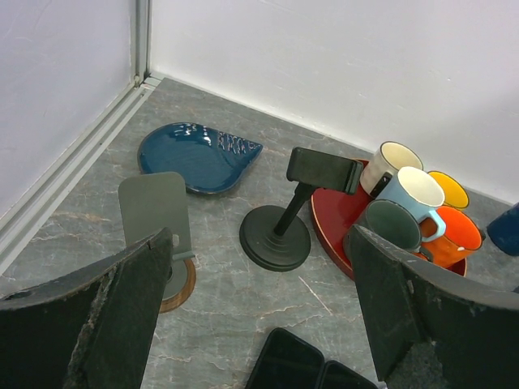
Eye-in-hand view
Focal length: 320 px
Q: Estimate how much forward motion is left before the fingertips draw level with the blue shell-shaped dish at x=212, y=158. (Unit: inches)
A: I'd say 12.5 in.
Q: Estimate the straight-line distance from the gripper tips to the black phone stand at x=274, y=237. (Unit: inches)
A: 12.9 in, roughly.
Q: Tell me the along-axis distance from the gripper's tips to the red tray at x=336, y=210. (Unit: inches)
A: Approx. 10.3 in.
Q: Work out how far left or right the blue shell-shaped dish at x=212, y=158 is from the claw. (Unit: inches)
A: 3.4 in left.
